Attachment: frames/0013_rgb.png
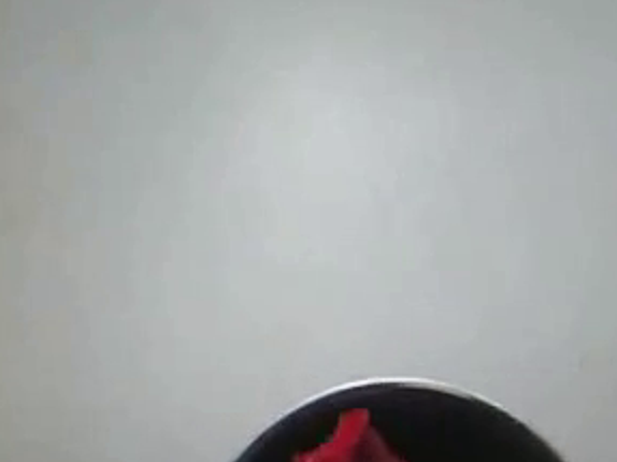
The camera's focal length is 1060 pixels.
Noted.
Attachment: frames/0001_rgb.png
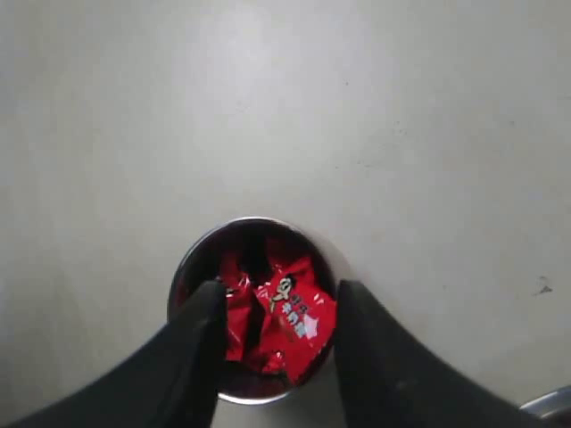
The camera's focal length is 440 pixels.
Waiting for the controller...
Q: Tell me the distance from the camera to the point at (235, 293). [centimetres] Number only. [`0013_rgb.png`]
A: 28.9
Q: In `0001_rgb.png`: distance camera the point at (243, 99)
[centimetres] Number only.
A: 27.4
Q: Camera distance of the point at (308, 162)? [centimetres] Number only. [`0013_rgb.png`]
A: 30.8
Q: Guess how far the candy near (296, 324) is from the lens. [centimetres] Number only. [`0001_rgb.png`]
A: 16.7
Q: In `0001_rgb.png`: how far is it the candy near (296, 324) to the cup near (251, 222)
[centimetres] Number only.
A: 4.2
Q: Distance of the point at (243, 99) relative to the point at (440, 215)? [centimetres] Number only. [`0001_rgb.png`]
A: 13.5
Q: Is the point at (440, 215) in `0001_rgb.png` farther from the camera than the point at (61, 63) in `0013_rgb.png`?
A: No.
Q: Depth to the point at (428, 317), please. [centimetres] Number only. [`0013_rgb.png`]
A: 27.2
